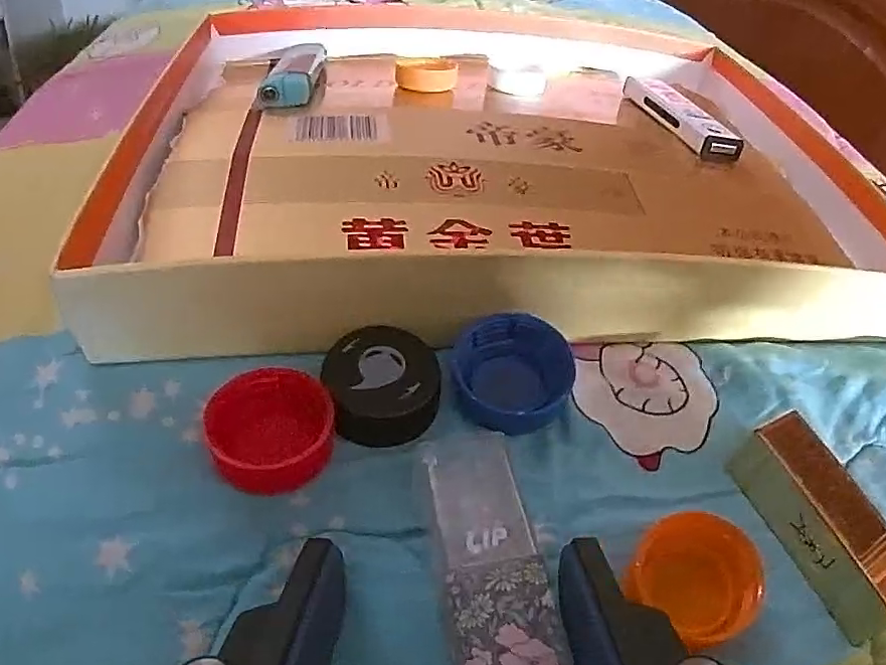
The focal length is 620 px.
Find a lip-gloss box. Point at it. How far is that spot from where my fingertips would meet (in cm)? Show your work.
Where the fingertips would meet: pixel (453, 556), depth ≈ 13.1 cm
Lip-gloss box: pixel (519, 649), depth ≈ 10.1 cm
Forward = object depth − fingertip depth = 10.1 − 13.1 = -3.0 cm
Right of the fingertips ≈ 1.1 cm
Down from the fingertips ≈ 0.9 cm
Distance = √(forward² + right² + down²) = √((-3.0)² + 1.1² + 0.9²) = 3.3 cm
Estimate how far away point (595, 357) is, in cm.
17.1
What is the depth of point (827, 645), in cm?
11.9
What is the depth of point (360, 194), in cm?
20.2
